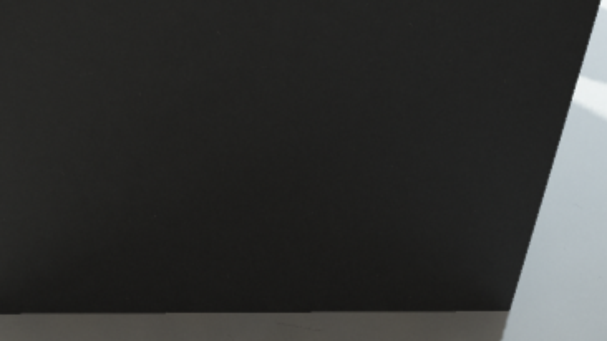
is the camera less than 67 centimetres away from the surface at (98, 209)
Reply YES or NO.
=> YES
Find the distance between the surface at (529, 234) and the camera. A rough figure will do. Don't use digits.
=> Forty-three centimetres
Which one's further back, the surface at (38, 313) or the surface at (126, 33)?
=> The surface at (38, 313)
What's the depth of the surface at (37, 282) in this frame? A rough figure will do. Don't use digits.
=> Forty-four centimetres
From the camera, how far is the surface at (203, 298)? A rough figure will do. Don't use digits.
=> Forty-five centimetres
